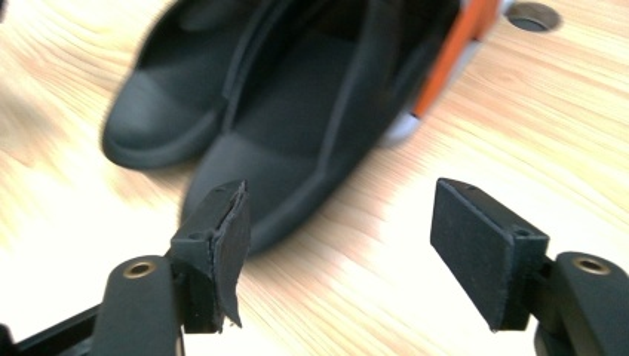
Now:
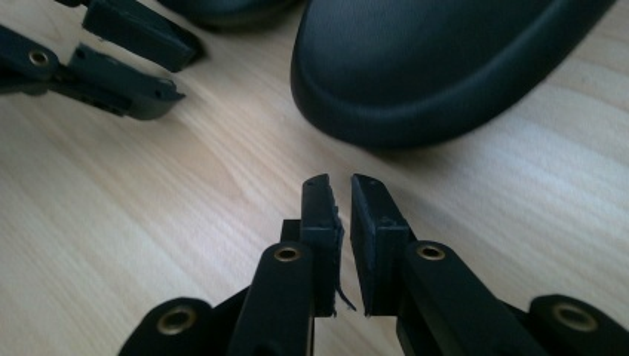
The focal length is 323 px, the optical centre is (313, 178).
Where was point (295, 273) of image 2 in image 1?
on the gripper
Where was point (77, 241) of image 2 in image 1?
out of view
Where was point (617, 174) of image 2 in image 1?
[376, 283]
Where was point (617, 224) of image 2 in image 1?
[373, 316]
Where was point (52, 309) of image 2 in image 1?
out of view
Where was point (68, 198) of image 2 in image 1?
out of view
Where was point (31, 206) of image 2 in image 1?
out of view
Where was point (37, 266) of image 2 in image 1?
out of view
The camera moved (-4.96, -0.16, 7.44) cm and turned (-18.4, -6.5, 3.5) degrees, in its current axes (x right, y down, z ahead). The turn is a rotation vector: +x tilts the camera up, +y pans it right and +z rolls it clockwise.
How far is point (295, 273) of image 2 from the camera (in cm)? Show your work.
Same point in image 1: it moves with the camera, so can't triangulate
Estimated depth: about 5.9 cm
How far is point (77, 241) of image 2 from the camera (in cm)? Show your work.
Same point in image 1: out of view, so can't triangulate
Estimated depth: about 14.7 cm
